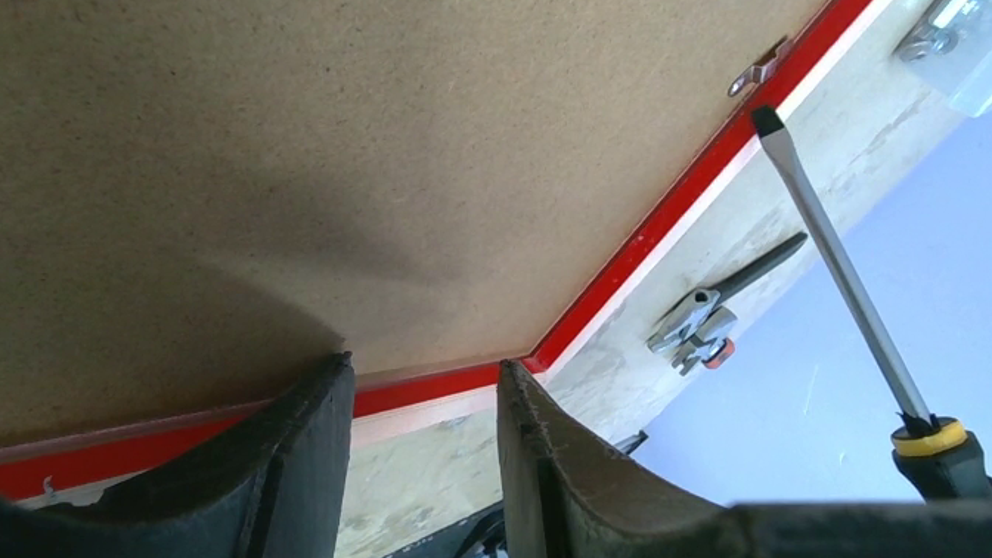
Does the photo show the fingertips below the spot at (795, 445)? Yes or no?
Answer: no
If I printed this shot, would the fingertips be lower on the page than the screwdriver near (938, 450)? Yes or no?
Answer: no
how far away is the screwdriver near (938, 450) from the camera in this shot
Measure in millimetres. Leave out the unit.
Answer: 162
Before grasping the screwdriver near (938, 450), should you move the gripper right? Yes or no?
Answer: yes
